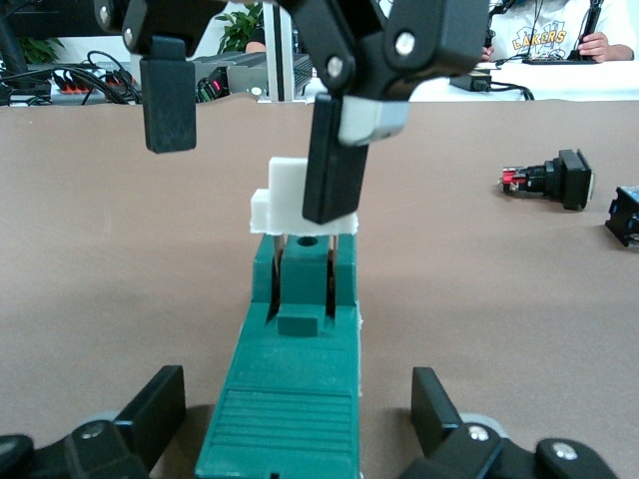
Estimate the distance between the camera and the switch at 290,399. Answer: 11.7 cm
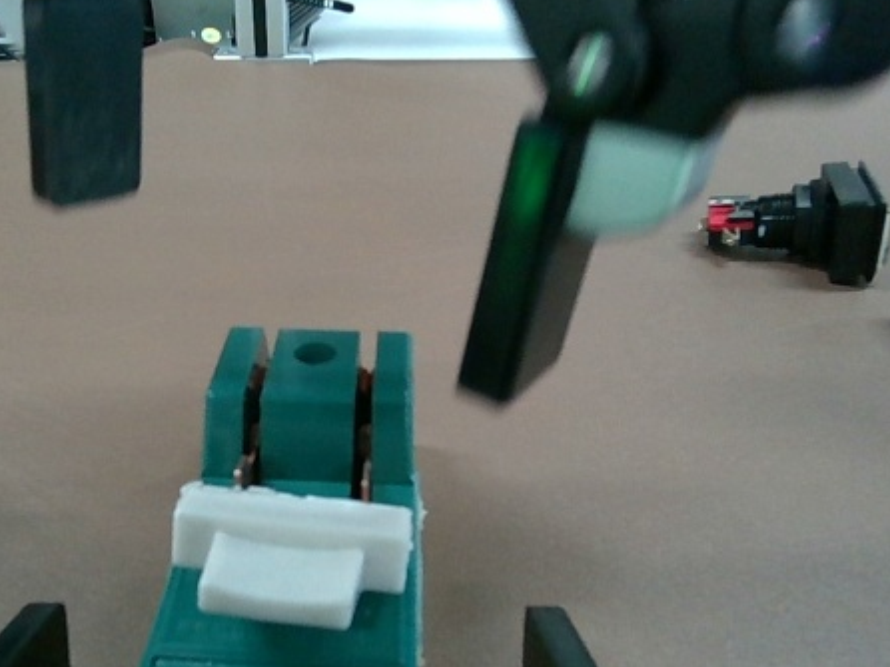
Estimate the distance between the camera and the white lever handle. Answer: 12.1 cm
